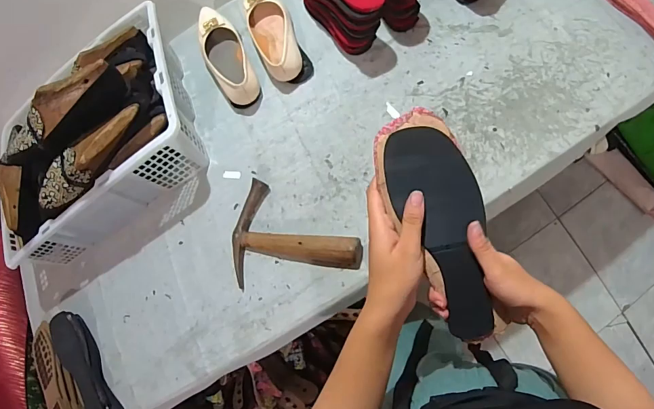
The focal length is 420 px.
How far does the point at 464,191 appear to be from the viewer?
0.363 m

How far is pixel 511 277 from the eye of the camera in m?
0.343

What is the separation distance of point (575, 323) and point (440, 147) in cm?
21.3

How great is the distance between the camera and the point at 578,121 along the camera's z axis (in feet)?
1.869

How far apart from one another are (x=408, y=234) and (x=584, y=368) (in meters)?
0.218

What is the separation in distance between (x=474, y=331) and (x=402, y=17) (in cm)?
54.5

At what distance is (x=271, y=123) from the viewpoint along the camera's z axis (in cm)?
71.7

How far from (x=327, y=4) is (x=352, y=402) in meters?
0.595

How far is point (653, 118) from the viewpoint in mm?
1069

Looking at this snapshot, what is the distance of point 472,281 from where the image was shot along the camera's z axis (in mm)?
377

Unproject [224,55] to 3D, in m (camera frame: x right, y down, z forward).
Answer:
(-0.209, -0.283, 0.762)

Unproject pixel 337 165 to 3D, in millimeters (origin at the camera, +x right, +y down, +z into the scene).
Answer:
(16, -61, 654)

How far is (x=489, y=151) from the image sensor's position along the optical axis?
59.5 centimetres

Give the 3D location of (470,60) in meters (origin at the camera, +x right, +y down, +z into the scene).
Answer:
(0.237, -0.247, 0.651)

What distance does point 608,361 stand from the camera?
0.319 metres

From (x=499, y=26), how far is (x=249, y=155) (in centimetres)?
50.0

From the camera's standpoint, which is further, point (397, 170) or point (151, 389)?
point (151, 389)

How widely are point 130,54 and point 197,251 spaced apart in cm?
35.6

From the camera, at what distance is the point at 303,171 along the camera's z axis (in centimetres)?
66.6
